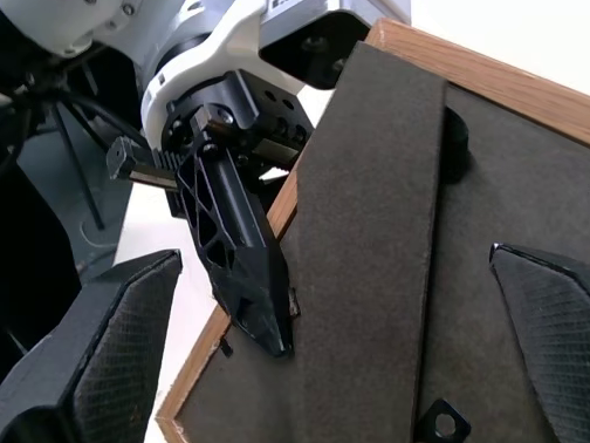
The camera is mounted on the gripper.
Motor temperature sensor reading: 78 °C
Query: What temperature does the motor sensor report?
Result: The motor sensor reports a temperature of 78 °C.
Query: In terms of distance to the camera, which is greater: point <351, 99> or point <289, 116>?
Result: point <289, 116>
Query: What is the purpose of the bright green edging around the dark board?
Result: The edging is light brown, not green.
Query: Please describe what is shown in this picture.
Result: A robot arm with a black, pointed end is positioned beside a long, dark, flat-sided piece resting on a wood-edged board, with two grey textured gripper fingers at the sides of the view.
Query: What's the distance from my viewpoint to the point at pixel <374, 280>? Use centimetres. Leave out the unit.
Result: 11.6
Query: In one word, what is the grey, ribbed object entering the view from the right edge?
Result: Finger
Query: i need the depth for point <443, 229>
Use centimetres. Leave out the unit.
Result: 11.3
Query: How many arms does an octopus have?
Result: An octopus has eight arms.
Query: Given 8 centimeters, is point <433, 231> nearer the camera than that? True or false?
Result: False
